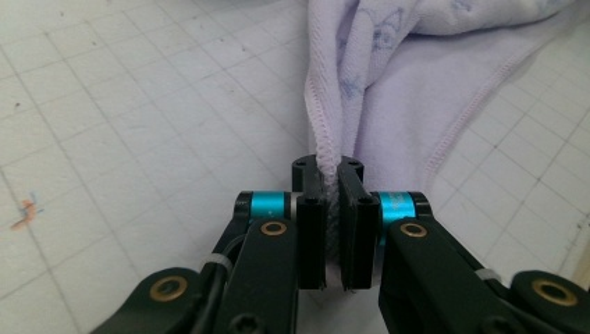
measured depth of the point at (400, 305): 70 mm
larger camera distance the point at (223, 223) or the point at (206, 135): The point at (206, 135)
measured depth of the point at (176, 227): 108 mm
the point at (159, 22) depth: 170 mm
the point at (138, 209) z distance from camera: 110 mm
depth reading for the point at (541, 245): 126 mm
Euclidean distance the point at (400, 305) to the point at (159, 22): 183 mm
